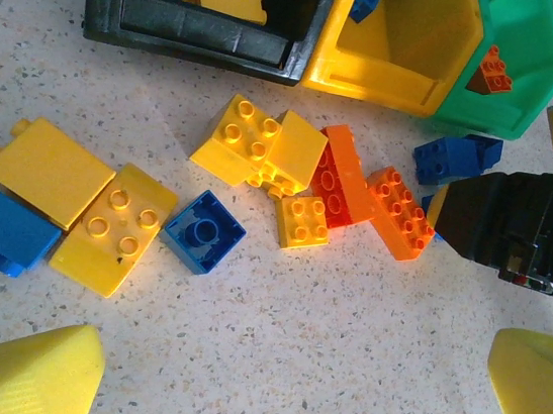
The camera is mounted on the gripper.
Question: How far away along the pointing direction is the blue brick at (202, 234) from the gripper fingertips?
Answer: Around 10.7 centimetres.

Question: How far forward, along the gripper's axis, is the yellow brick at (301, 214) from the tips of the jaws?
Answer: Around 14.8 centimetres.

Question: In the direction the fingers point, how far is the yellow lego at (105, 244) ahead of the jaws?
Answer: Around 8.3 centimetres.

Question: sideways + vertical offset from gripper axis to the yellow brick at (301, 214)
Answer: 0.4 centimetres right; 4.5 centimetres down.

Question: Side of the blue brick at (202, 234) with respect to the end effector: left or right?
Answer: Left.

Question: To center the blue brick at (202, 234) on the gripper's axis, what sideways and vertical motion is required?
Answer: 4.8 centimetres left; 3.5 centimetres down.

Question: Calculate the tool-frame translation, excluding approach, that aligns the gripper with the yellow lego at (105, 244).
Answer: 8.7 centimetres left; 2.6 centimetres down.

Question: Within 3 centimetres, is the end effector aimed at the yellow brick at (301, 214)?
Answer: Nope.

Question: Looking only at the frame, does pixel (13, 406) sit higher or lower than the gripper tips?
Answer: Lower.

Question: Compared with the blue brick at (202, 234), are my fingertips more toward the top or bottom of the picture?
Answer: Bottom.

